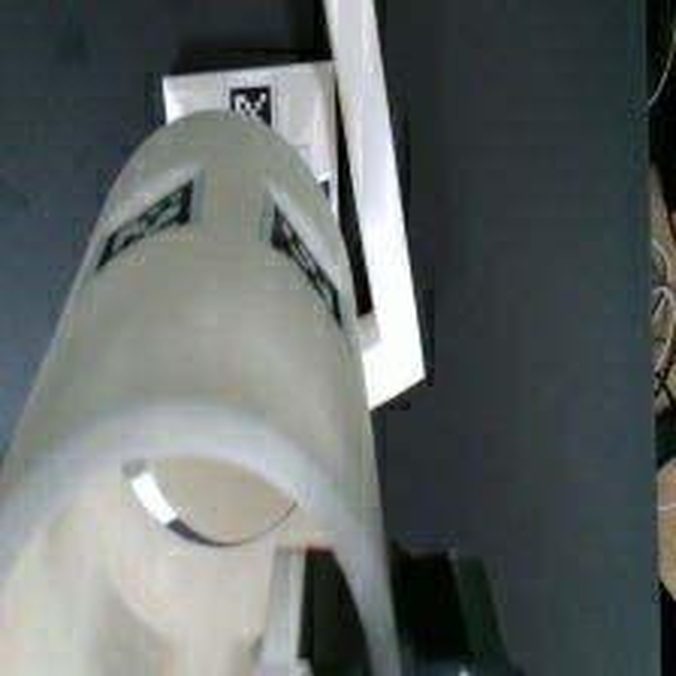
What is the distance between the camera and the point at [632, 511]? About 33.3 centimetres
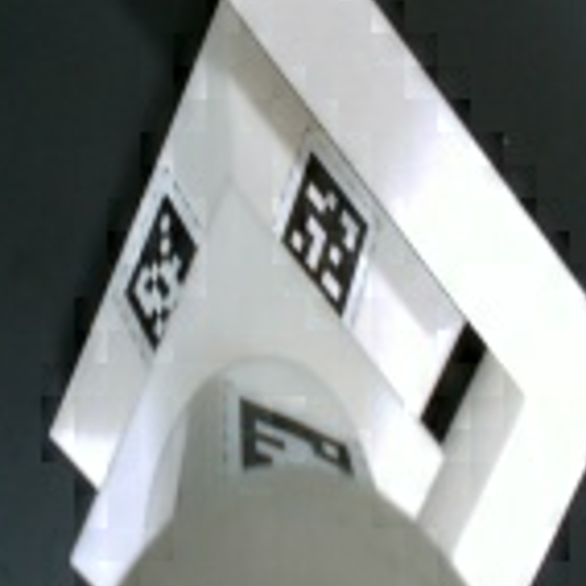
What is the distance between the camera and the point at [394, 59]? About 15.5 centimetres
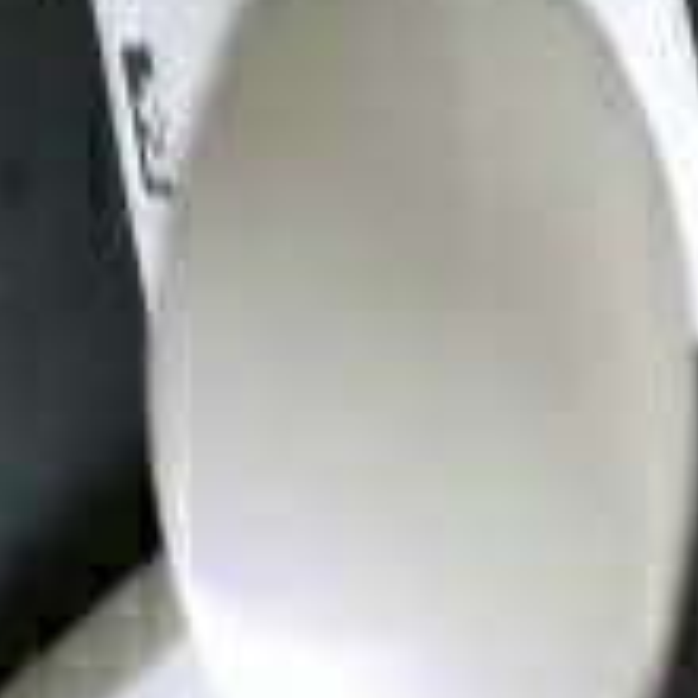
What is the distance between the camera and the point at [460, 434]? About 10.3 centimetres
